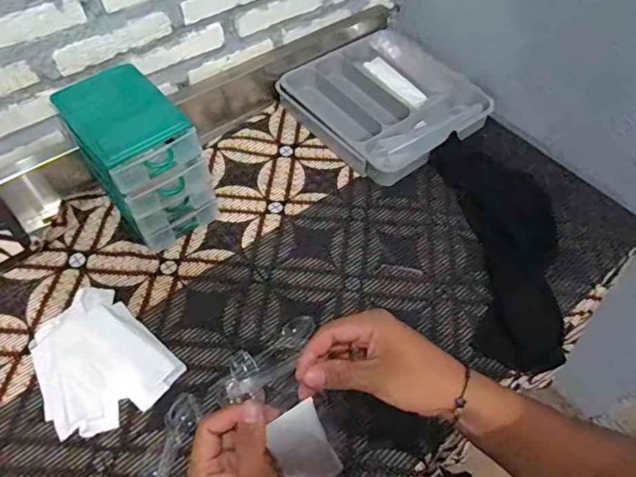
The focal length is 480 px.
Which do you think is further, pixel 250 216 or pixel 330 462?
pixel 250 216

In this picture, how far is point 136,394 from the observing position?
26.55 inches

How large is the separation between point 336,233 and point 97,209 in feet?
1.389

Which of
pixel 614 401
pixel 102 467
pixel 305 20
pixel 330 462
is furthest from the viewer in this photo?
pixel 614 401

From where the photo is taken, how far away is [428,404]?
0.376 meters

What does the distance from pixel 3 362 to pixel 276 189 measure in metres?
0.492

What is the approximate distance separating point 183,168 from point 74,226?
0.771 feet

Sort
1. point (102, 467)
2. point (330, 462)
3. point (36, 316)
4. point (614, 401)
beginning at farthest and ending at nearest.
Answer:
point (614, 401), point (36, 316), point (102, 467), point (330, 462)

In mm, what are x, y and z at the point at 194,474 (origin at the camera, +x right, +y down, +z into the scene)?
(-91, 175, 365)

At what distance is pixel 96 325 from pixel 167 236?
186 mm

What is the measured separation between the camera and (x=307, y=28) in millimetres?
1030

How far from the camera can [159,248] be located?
2.707 ft

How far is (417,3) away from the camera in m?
1.114

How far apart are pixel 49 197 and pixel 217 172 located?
28.7 centimetres

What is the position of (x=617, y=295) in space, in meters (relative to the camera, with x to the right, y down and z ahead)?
(0.752, 0.142, 1.170)

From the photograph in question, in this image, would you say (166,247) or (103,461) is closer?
(103,461)

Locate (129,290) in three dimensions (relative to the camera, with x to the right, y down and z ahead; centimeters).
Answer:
(-29.4, 8.2, 77.9)

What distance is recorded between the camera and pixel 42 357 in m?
0.697

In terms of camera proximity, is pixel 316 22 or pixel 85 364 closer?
pixel 85 364

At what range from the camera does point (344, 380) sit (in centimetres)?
37.8

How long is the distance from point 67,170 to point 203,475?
0.689 meters

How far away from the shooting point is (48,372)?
683 mm

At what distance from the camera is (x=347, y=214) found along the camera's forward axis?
86.8 centimetres
